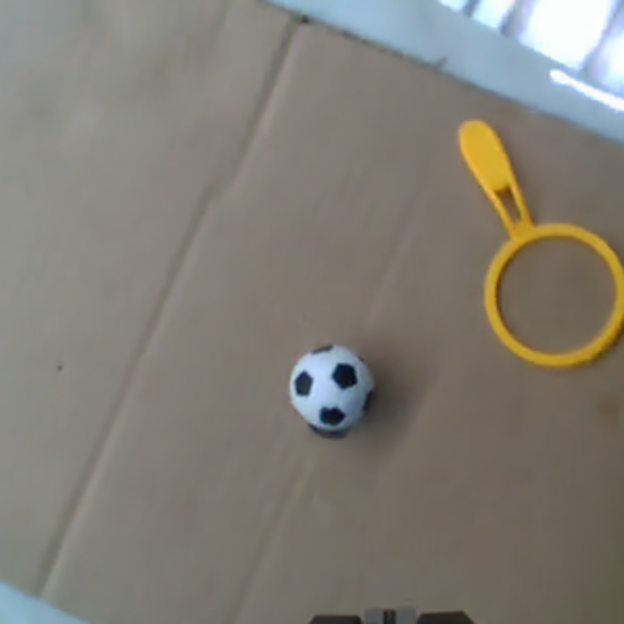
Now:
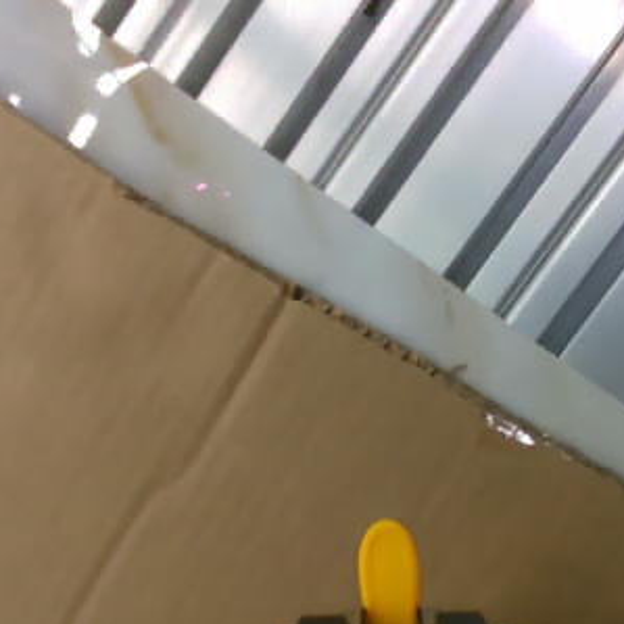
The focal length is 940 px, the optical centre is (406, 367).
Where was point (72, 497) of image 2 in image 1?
[144, 212]
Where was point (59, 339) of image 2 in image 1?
[116, 85]
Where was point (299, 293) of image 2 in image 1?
[306, 19]
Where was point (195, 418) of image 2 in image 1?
[236, 131]
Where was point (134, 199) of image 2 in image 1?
out of view
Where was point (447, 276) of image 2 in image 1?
out of view
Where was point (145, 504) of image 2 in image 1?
[205, 207]
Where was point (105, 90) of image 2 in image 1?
out of view
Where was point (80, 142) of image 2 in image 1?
out of view
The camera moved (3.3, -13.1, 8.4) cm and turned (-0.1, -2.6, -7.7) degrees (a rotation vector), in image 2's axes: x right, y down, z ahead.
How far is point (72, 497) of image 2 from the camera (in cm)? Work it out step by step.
Match in image 1: (144, 212)
Lens distortion: small
With the camera's turn undone = (144, 212) rotated by (0.1, 2.6, 7.7) degrees = (212, 182)
Disparity in y = 182 − 497 = -315 px
Pixels from centre = 182 − 367 = -185 px
Depth = (focal length × move down − pixels from centre × move ahead) ÷ disparity = (940 × (-13.1) − (-185) × 8.4) ÷ (-315) = (-12314 − (-1554)) ÷ (-315) = -10760 ÷ (-315) = 34.2 cm
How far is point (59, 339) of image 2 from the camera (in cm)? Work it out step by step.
Match in image 1: (116, 85)
Lens distortion: small
With the camera's turn undone = (116, 85) rotated by (0.1, 2.6, 7.7) degrees = (202, 54)
Disparity in y = 54 − 339 = -285 px
Pixels from centre = 54 − 367 = -313 px
Depth = (focal length × move down − pixels from centre × move ahead) ÷ disparity = (940 × (-13.1) − (-313) × 8.4) ÷ (-285) = (-12314 − (-2629.2)) ÷ (-285) = -9684.8 ÷ (-285) = 34.0 cm
